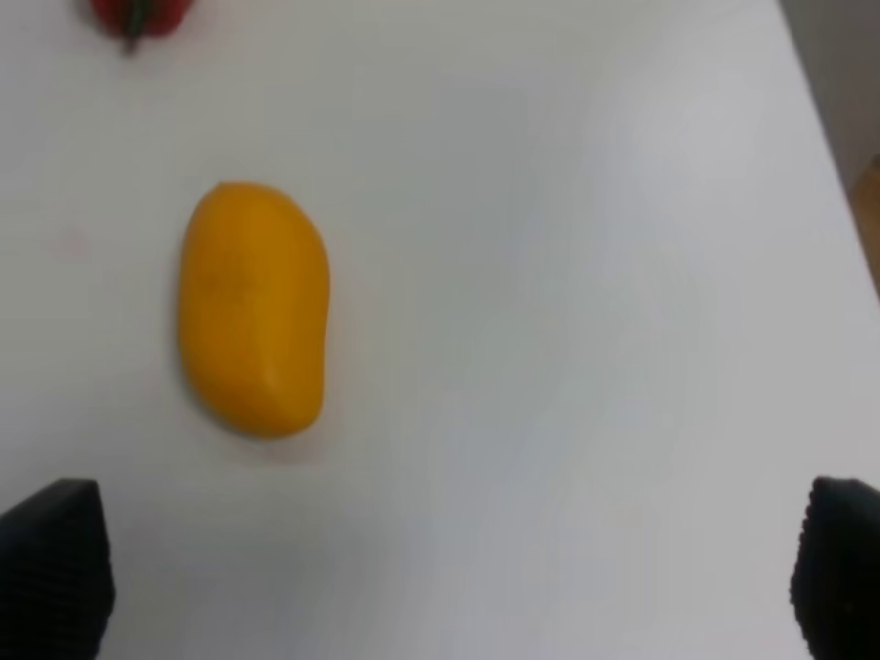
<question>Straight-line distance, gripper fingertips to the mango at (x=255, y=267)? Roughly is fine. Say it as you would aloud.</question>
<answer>Twenty-five centimetres</answer>
